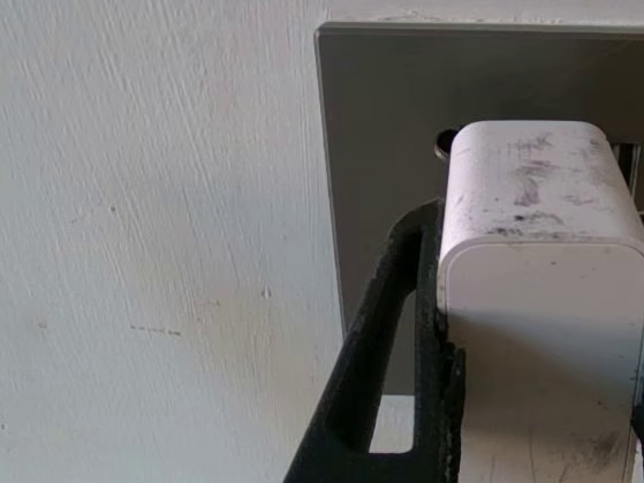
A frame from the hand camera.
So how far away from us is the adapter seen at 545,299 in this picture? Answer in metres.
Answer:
Roughly 0.097m.
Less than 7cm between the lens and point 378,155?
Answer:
No.
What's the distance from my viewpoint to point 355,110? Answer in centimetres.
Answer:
Roughly 15.5cm.
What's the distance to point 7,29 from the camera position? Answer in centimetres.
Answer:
Roughly 17.4cm.
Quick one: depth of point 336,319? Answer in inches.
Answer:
Roughly 7.4in.
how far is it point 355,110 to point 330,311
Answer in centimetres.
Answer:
Roughly 5.4cm.
